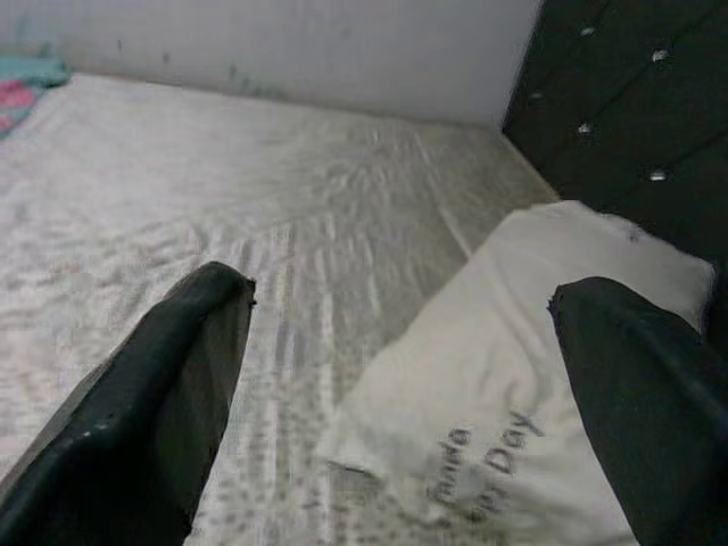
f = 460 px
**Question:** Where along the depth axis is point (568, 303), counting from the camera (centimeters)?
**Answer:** 10.0

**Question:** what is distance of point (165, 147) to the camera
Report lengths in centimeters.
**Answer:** 98.0

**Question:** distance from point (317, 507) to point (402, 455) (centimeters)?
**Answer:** 9.5

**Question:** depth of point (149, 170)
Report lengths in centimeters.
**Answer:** 89.6

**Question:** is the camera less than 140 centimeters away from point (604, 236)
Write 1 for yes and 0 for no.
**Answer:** 1

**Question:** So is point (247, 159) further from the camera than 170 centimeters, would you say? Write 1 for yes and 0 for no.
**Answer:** 0

